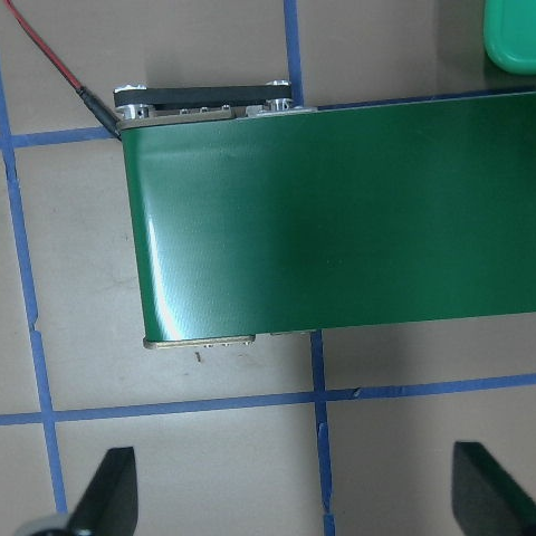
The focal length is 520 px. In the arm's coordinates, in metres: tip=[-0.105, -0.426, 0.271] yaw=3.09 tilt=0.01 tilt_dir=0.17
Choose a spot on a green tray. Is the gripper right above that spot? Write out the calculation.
Green tray: at (533, 36)
Going straight down, the gripper lands at: (273, 317)
Error right in the image: about 0.206 m
Error up in the image: about 0.204 m
Image right, in the arm's axes = (cos(yaw), sin(yaw)) = (cos(3.09), sin(3.09)) = (-0.999, 0.052)
Image up, in the arm's axes = (-sin(yaw), cos(yaw)) = (-0.052, -0.999)
Move = error right * image right + error up * image up = 0.206 * (-0.999, 0.052) + 0.204 * (-0.052, -0.999) = (-0.216, -0.193) m
New position = tip + move = (-0.105, -0.426) + (-0.216, -0.193) = (-0.321, -0.619) m
Length of the move = sqrt((-0.216)^2 + (-0.193)^2) = 0.290 m
Lined up (within 0.02 m)? 0.290 >= 0.02, so no
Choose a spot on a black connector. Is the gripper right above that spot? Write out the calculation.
Black connector: at (104, 114)
Going straight down, the gripper lands at: (273, 317)
Error right in the image: about -0.130 m
Error up in the image: about 0.153 m
Image right, in the arm's axes = (cos(yaw), sin(yaw)) = (cos(3.09), sin(3.09)) = (-0.999, 0.052)
Image up, in the arm's axes = (-sin(yaw), cos(yaw)) = (-0.052, -0.999)
Move = error right * image right + error up * image up = -0.130 * (-0.999, 0.052) + 0.153 * (-0.052, -0.999) = (0.122, -0.160) m
New position = tip + move = (-0.105, -0.426) + (0.122, -0.160) = (0.017, -0.586) m
Length of the move = sqrt(0.122^2 + (-0.160)^2) = 0.201 m
Lined up (within 0.02 m)? 0.201 >= 0.02, so no
